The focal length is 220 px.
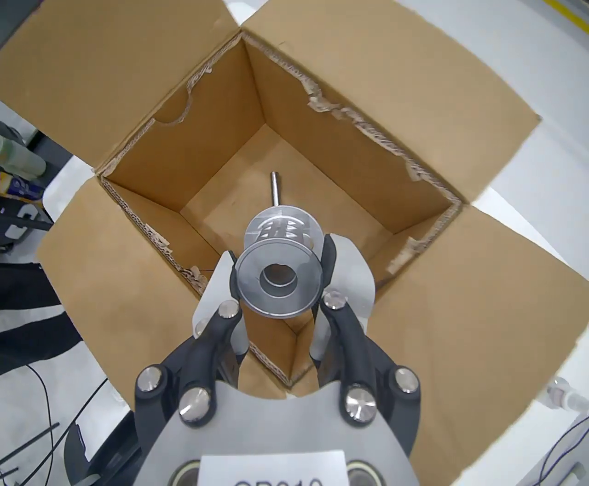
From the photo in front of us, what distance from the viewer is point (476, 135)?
0.643 feet

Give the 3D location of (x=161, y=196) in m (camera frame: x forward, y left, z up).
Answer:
(0.326, 0.189, 0.070)

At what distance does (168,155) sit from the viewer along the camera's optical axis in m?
0.28

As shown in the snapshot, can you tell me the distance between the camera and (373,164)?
24.0 cm

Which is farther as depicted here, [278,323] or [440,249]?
[278,323]

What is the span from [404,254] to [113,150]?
0.32 metres

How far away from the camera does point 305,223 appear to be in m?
0.14

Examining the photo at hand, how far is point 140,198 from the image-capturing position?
11.24 inches

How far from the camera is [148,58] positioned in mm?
200

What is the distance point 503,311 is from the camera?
0.588 ft

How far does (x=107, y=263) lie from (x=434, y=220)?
0.33 m

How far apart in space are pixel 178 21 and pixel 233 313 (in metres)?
0.28

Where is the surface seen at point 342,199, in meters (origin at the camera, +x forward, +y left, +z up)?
(0.359, -0.086, 0.071)

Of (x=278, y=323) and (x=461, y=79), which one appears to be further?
(x=278, y=323)

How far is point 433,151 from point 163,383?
9.94 inches

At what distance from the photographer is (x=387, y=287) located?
20.1 cm

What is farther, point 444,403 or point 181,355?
point 444,403
